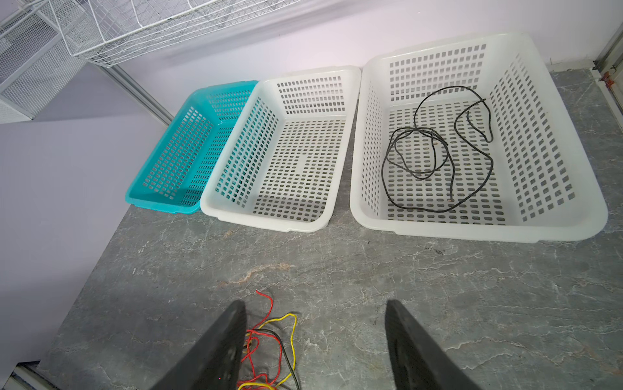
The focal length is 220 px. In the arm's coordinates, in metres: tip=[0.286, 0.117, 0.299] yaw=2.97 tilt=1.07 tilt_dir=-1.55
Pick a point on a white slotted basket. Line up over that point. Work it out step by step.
White slotted basket: at (539, 199)
Spot straight below the gripper: (376, 328)
Offset right in the image ≈ 0.237 m
Offset up in the image ≈ 0.131 m
Image right, in the arm's axes = (cos(yaw), sin(yaw)) = (cos(2.97), sin(2.97)) = (-0.985, 0.171)
Image up, in the arm's axes = (-sin(yaw), cos(yaw)) = (-0.171, -0.985)
Move = offset right × image right + offset up × image up = 0.237 × (-0.985, 0.171) + 0.131 × (-0.171, -0.985) = (-0.256, -0.089) m
Target = tip + move = (0.286, 0.117) + (-0.256, -0.089) = (0.030, 0.028) m
Distance to move = √((-0.256)² + (-0.089)²) = 0.271 m
Lined up before moving (within 0.02 m)? 0.271 ≥ 0.02, so no
